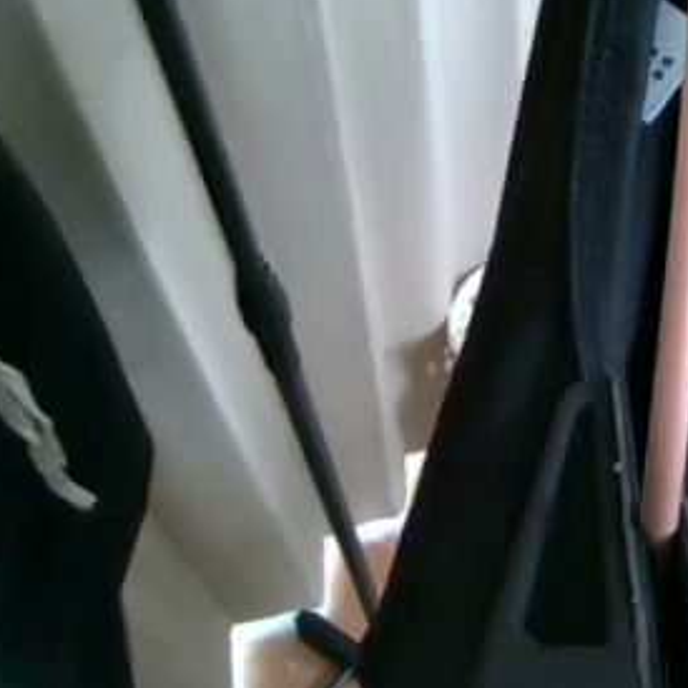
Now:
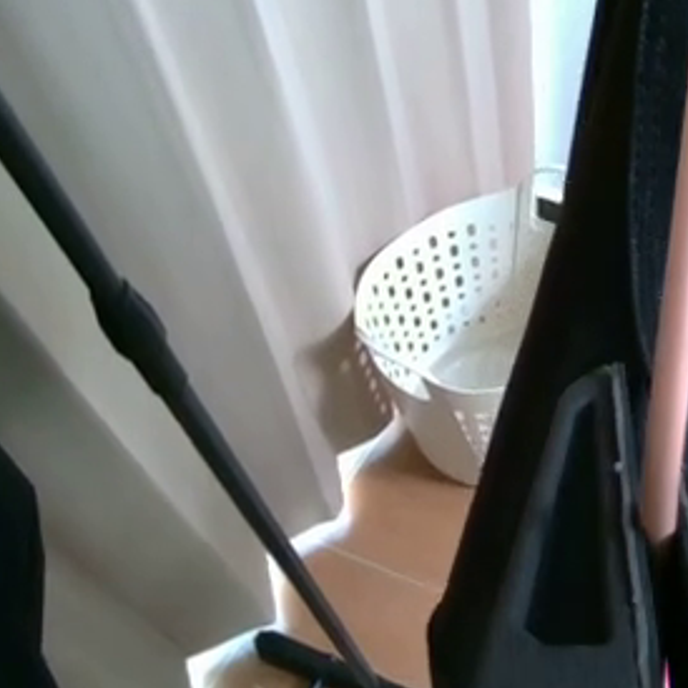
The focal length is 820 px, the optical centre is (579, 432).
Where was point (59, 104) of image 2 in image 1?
[231, 90]
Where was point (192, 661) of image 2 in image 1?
[237, 629]
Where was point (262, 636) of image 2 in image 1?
[303, 616]
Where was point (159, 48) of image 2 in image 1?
[328, 51]
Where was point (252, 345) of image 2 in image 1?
[353, 337]
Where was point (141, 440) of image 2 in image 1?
[237, 411]
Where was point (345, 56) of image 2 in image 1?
[491, 80]
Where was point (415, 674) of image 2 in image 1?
hidden
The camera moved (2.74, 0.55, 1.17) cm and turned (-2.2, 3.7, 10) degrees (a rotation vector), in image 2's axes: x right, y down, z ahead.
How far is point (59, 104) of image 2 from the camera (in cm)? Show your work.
Same point in image 1: (231, 90)
Lens distortion: too large to triangulate
Estimated depth ≈ 63.7 cm
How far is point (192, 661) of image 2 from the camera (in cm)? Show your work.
Same point in image 1: (237, 629)
Lens distortion: small
With the camera's turn undone = (237, 629) rotated by (2.2, -3.7, -10) degrees = (215, 663)
Disparity in x = 215 − 192 = 23 px
Pixels from centre = 215 − 579 = -364 px
Depth = (focal length × move right − pixels from centre × move ahead) / disparity = (820 × 2.74 − (-364) × 1.17) / 23 = (2246.8 − (-425.88)) / 23 = 2672.68 / 23 = 116.2 cm
